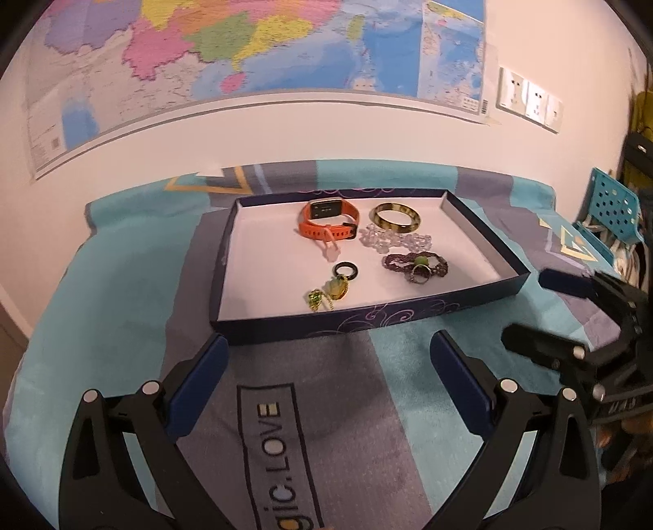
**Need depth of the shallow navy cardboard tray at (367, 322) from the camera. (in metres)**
The depth is 0.18 m.

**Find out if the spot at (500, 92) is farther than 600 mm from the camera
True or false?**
False.

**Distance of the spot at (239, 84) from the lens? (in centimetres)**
I'd estimate 27 cm.

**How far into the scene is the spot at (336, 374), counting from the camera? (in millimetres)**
It's about 161 mm away.

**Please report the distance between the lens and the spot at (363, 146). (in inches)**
Estimated at 14 in.

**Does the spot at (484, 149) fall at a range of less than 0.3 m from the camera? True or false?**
False.

